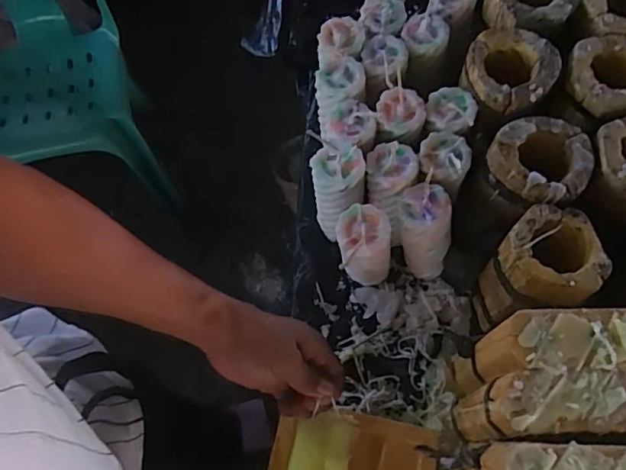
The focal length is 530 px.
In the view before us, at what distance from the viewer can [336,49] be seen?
587 millimetres

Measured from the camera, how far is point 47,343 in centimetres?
46.3

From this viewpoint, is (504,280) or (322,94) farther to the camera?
(322,94)

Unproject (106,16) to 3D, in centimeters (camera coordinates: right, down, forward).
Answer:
(-51.2, -54.2, 132.4)

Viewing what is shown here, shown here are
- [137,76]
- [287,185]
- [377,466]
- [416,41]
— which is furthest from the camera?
[137,76]

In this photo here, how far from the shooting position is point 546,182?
0.50 metres

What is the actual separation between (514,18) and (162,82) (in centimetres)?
146.0

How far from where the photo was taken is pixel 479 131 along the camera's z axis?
56.1 centimetres

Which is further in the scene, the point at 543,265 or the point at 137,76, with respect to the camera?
the point at 137,76

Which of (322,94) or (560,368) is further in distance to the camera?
(322,94)

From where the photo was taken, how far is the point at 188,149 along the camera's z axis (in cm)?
200.5

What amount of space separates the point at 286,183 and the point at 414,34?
770 mm

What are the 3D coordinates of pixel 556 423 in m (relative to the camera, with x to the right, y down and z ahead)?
(0.172, 0.133, 0.377)

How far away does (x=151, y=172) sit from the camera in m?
1.31

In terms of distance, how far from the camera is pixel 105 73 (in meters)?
1.32

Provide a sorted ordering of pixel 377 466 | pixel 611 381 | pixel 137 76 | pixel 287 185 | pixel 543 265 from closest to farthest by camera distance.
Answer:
pixel 611 381 → pixel 543 265 → pixel 377 466 → pixel 287 185 → pixel 137 76

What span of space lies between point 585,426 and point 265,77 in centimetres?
163.2

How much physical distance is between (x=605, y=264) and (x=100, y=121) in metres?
1.11

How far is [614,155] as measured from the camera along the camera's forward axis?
0.51 metres

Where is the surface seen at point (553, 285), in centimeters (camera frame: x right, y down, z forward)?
(21.1, 4.4, 46.8)

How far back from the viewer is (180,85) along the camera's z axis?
1.84m

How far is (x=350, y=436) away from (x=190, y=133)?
164.2 centimetres

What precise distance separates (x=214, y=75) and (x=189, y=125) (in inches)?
8.61
